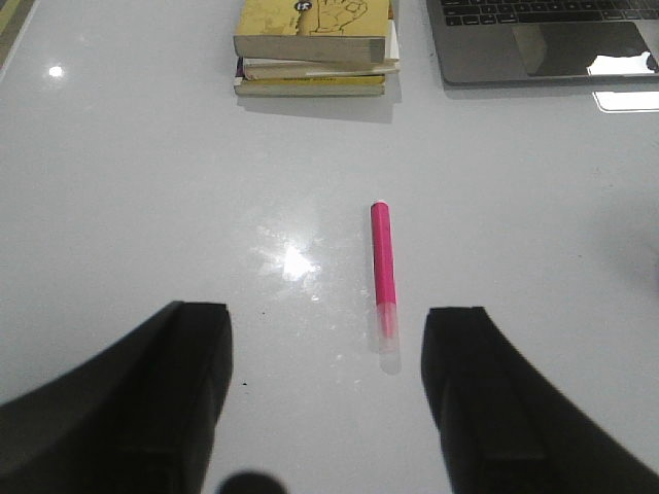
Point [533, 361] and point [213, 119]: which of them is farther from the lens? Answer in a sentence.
Point [213, 119] is further.
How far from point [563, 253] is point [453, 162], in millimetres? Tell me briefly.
Looks like 125 mm.
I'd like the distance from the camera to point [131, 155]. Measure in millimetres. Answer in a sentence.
It's roughly 483 mm from the lens.
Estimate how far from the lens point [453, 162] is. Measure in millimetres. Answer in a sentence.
It's about 471 mm away.
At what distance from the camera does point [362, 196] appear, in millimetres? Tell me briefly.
452 mm or so.
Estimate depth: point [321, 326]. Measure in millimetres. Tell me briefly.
383 mm from the camera.
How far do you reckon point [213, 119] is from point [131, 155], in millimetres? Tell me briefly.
Roughly 86 mm.
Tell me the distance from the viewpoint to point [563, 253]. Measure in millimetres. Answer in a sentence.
I'd say 414 mm.
